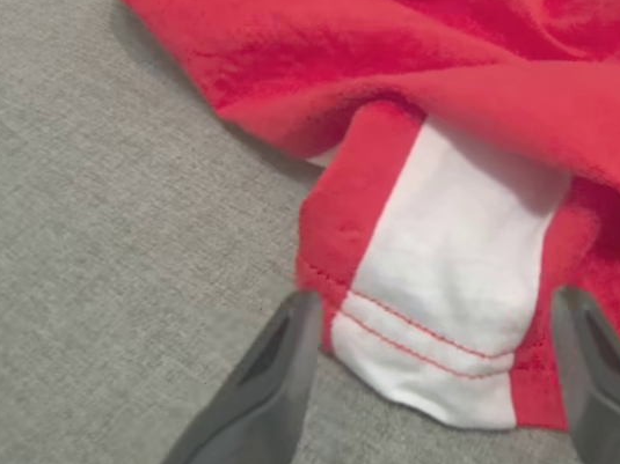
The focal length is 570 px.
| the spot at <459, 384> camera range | 11.0 cm |
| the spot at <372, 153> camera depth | 11.7 cm |
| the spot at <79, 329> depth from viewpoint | 14.2 cm |
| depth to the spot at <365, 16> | 15.2 cm |
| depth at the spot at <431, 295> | 10.8 cm |
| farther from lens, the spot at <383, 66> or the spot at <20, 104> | the spot at <20, 104> |
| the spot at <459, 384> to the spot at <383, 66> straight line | 8.5 cm |
